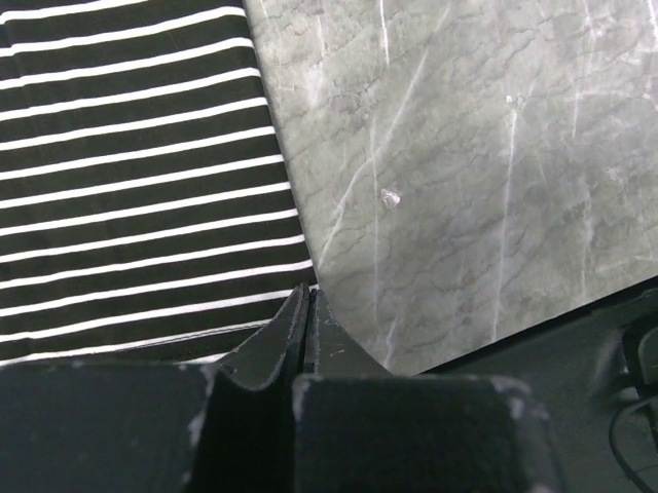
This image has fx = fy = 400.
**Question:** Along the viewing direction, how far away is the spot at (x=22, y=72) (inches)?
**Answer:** 5.3 inches

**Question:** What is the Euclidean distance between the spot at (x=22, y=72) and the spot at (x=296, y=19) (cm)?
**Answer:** 9.6 centimeters

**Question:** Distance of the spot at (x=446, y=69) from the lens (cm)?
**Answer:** 14.6 centimeters

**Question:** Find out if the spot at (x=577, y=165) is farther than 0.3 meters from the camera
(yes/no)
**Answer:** no

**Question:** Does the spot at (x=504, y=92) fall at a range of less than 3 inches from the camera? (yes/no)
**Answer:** no

